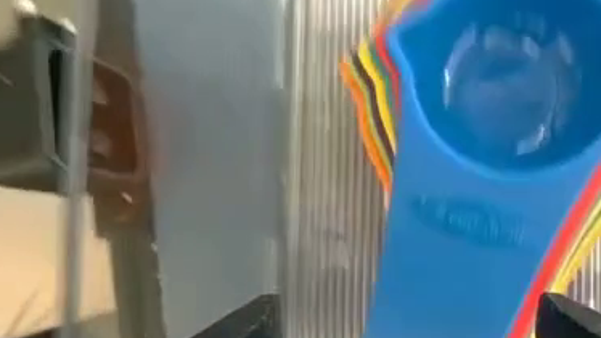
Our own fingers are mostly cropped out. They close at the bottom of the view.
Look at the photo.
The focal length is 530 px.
Do you know how far the fingertips are from the basket at (320,139) (cm)? Digits only.

11.0

gap between jaw tips and the measuring cups at (521,78) (cm)? Digits only.

7.6

